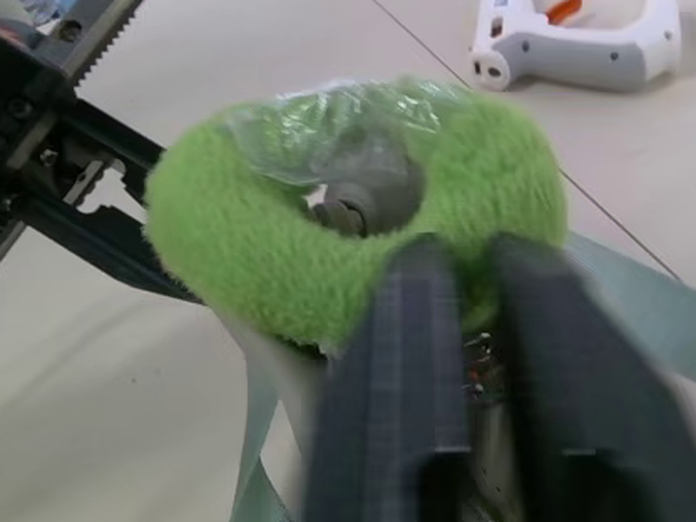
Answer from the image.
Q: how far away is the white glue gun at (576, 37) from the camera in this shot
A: 0.350 m
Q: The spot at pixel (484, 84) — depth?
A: 0.382 m
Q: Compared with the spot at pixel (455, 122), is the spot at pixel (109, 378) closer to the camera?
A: no
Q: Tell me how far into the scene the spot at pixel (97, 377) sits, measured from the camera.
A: 0.319 m
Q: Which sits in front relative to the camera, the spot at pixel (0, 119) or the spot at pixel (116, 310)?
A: the spot at pixel (0, 119)
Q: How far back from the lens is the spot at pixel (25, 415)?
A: 0.316 m
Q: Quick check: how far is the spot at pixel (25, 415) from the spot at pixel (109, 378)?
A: 0.040 m
